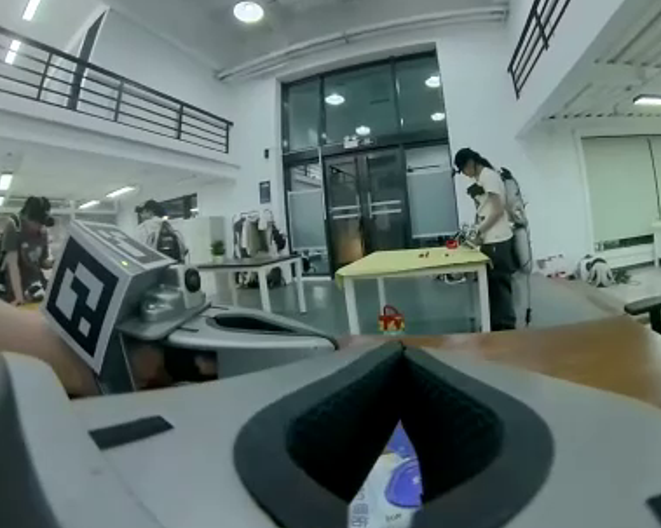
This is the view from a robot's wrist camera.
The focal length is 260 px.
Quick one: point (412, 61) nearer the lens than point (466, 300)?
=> no
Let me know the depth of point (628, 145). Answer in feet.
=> roughly 7.6 ft
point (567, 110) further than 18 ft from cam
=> no
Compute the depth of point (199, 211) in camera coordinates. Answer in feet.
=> roughly 20.0 ft
